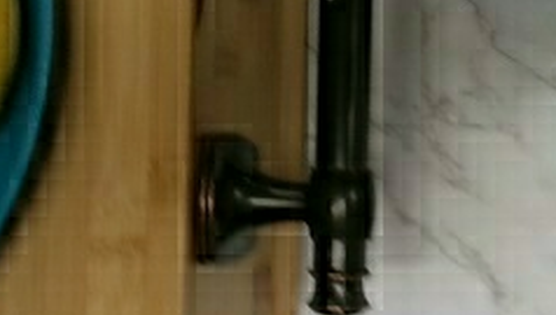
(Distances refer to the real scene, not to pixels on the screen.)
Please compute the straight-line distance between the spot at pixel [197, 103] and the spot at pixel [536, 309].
Best guess: 18.9 centimeters.
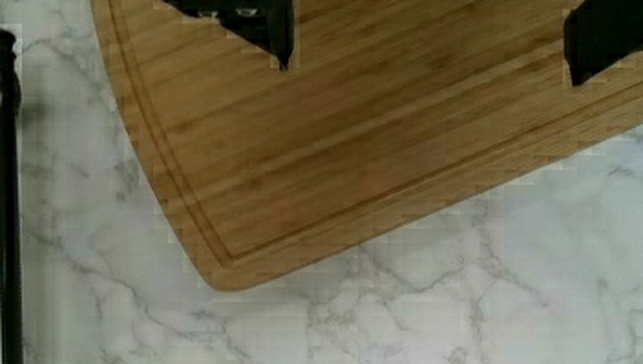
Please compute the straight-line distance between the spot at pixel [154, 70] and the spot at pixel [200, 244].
Best guess: 13.6 centimeters.
